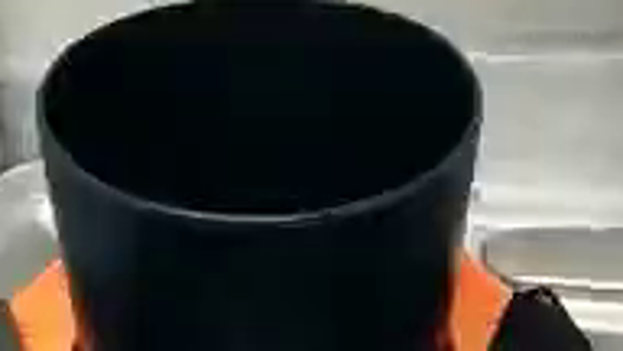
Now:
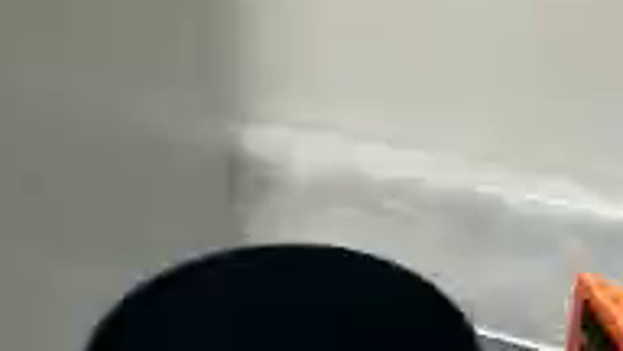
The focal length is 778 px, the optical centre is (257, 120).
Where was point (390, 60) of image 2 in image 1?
out of view
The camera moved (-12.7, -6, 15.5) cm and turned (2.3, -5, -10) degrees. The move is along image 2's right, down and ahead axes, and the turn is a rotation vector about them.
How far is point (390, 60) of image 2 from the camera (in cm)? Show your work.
Match in image 1: out of view, so can't triangulate
Estimated depth ≈ 42.9 cm
